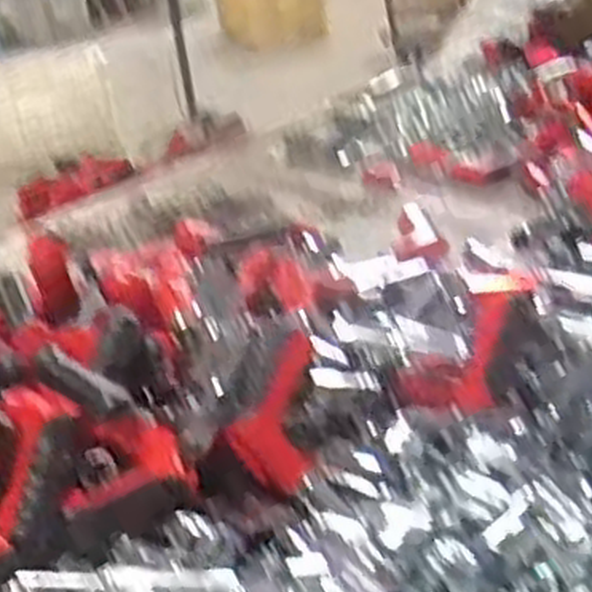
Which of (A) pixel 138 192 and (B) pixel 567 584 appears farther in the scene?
(A) pixel 138 192

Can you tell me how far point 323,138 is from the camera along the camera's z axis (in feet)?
5.257

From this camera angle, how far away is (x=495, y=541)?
64.8 cm

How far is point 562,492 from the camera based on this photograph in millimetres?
715

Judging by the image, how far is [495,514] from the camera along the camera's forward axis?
659 millimetres

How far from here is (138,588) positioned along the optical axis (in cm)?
66.2

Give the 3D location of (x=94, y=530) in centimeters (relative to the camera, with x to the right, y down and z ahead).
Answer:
(-14.7, 17.1, 71.0)

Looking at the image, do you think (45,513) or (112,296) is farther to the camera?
(112,296)

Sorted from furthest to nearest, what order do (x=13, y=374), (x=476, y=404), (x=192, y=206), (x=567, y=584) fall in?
(x=192, y=206)
(x=476, y=404)
(x=13, y=374)
(x=567, y=584)

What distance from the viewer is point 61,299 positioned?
84.7 centimetres

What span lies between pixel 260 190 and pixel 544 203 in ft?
1.313

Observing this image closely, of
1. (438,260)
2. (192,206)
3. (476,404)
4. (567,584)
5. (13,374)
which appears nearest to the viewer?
(567,584)

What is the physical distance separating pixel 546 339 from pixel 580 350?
3.3 cm

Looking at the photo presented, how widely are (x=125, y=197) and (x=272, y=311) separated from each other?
0.590 meters

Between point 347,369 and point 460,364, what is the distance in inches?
4.09

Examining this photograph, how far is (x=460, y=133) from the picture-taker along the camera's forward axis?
60.59 inches

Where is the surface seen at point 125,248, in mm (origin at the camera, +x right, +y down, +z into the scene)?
(-232, -65, 1326)

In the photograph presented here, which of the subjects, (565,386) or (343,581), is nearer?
(343,581)

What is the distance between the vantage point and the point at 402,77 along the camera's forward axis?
1957 mm

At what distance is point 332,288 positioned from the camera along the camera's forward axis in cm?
100.9

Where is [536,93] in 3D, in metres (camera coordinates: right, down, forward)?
(0.407, -0.343, 1.667)

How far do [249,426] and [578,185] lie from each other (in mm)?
508

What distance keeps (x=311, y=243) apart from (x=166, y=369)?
0.439 metres
